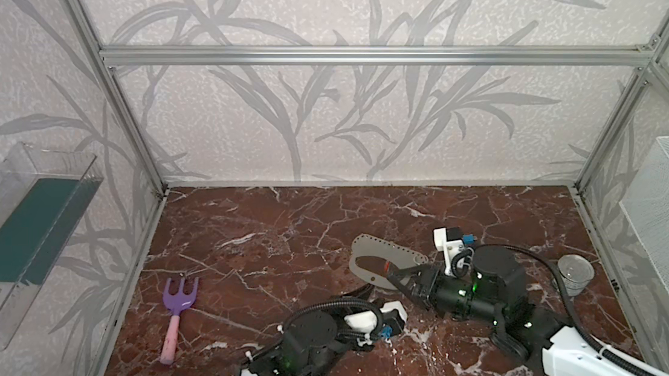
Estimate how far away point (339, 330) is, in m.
0.69
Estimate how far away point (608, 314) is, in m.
0.99
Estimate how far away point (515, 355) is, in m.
0.60
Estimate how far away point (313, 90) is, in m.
1.05
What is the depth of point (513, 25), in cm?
94.1
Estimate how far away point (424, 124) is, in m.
1.15
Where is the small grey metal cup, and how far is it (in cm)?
(575, 268), 99.2 cm
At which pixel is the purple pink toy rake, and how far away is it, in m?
(182, 300), 0.994 m
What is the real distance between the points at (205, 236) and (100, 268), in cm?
24.1
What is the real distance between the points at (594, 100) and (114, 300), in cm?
125.8
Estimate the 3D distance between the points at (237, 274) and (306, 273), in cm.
16.2
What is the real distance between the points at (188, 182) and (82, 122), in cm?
35.9
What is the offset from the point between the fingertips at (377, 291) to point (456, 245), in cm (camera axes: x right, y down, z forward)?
12.9, -8.4, -4.9
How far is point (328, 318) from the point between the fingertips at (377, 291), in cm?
18.4
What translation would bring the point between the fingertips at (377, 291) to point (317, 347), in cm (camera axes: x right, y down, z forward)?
-9.1, 4.6, -19.4
